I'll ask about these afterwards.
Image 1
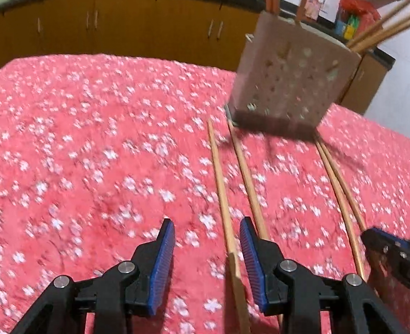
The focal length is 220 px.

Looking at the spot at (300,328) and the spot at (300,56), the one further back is the spot at (300,56).
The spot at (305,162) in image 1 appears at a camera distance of 256mm.
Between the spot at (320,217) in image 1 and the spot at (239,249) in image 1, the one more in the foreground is the spot at (239,249) in image 1.
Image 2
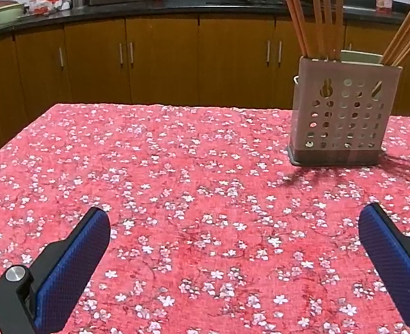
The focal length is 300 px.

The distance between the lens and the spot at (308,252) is 263mm.
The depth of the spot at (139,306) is 222mm.
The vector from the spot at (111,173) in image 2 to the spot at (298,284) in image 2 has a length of 262mm.
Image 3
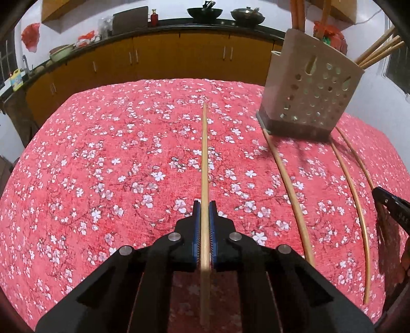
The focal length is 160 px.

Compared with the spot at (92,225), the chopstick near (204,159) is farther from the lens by 51mm.
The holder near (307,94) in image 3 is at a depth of 149mm.
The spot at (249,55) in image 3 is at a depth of 1025mm.
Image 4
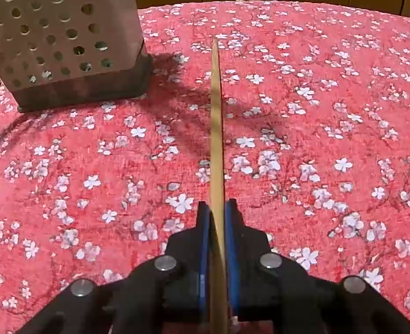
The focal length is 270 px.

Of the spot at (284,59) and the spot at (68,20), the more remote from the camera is the spot at (284,59).
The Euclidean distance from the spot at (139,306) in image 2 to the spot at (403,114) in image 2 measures 1862mm.
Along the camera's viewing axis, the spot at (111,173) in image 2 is 378mm out.
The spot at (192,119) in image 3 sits 211mm from the camera.
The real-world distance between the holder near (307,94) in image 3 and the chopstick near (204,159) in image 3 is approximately 150mm.
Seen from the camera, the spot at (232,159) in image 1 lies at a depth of 230mm.
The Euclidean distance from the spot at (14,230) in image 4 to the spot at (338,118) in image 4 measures 222mm.
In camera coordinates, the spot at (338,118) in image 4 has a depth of 163mm.
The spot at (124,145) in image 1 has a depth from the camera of 211mm.
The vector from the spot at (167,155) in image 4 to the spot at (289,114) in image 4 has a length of 82mm.
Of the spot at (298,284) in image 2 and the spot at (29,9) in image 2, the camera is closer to the spot at (298,284) in image 2.
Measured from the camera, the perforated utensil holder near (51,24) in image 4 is 141mm away.
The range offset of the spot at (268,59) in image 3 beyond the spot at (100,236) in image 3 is 934mm.
